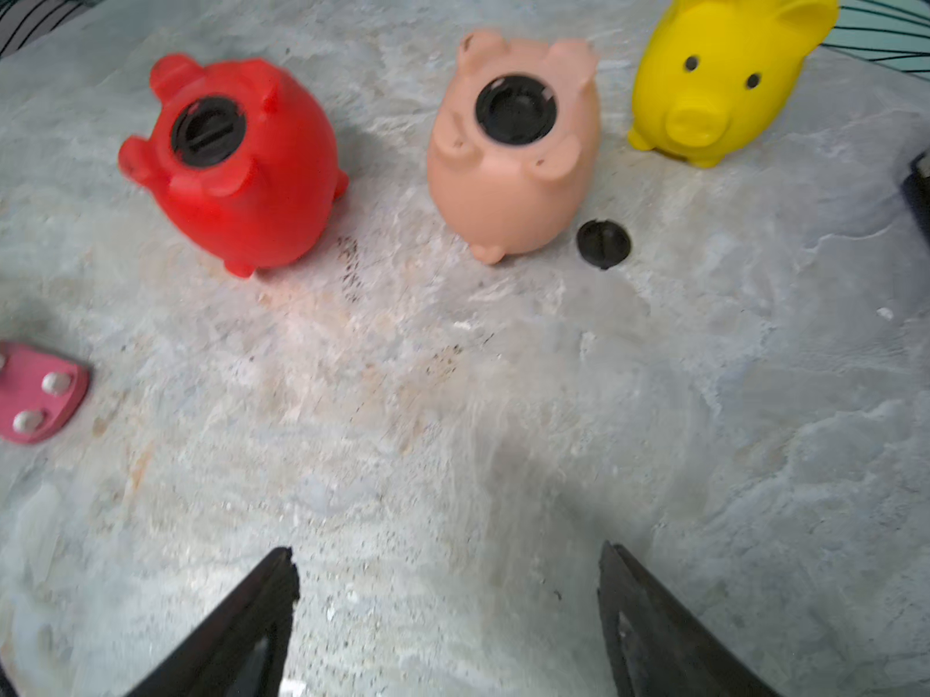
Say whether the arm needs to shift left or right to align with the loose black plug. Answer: right
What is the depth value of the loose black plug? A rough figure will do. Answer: 28 cm
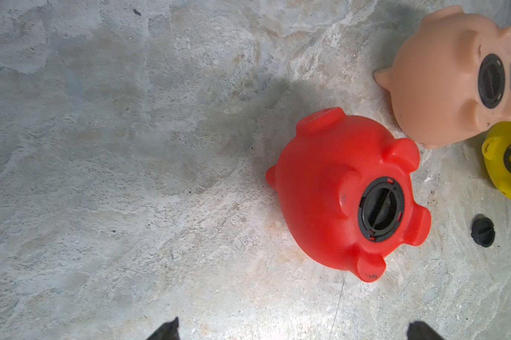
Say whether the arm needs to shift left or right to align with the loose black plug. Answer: right
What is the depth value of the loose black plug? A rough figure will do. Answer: 33 cm
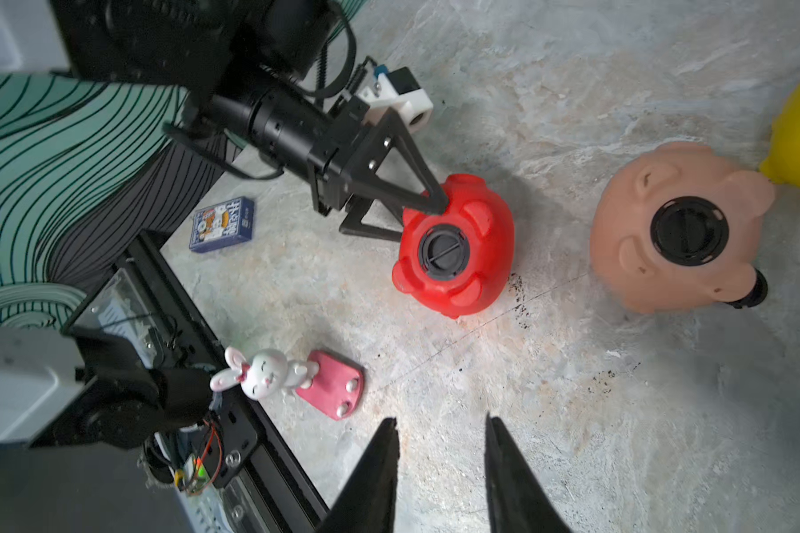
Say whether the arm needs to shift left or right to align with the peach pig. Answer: right
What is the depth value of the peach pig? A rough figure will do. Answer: 21 cm
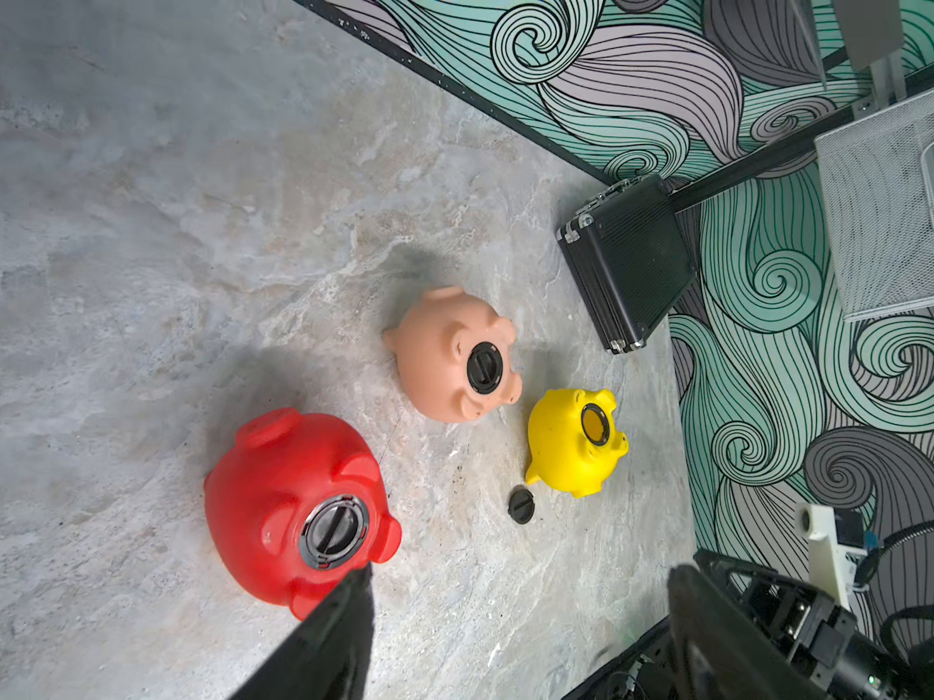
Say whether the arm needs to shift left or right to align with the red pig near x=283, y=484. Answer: left
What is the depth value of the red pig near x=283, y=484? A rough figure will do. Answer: 23 cm
